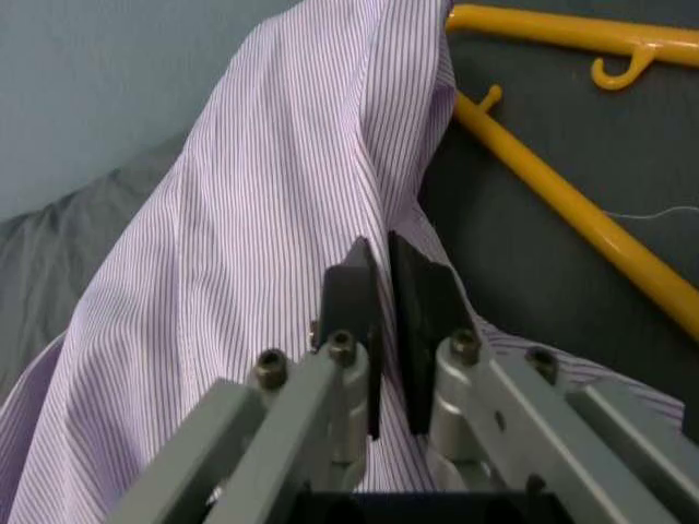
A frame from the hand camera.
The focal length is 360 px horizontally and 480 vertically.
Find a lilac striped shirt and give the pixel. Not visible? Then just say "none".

column 252, row 219

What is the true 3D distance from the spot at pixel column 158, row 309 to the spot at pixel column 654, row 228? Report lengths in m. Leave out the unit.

0.221

